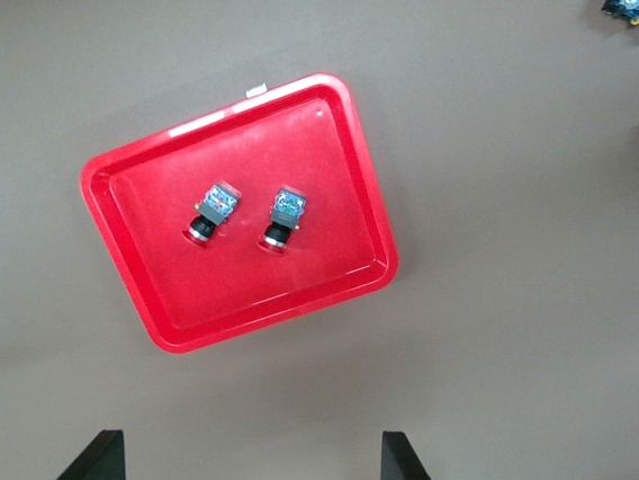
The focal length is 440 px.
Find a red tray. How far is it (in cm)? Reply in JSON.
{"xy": [295, 135], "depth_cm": 52.0}
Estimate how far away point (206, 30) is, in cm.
49.0
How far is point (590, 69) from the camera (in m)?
0.502
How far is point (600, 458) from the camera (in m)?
0.668
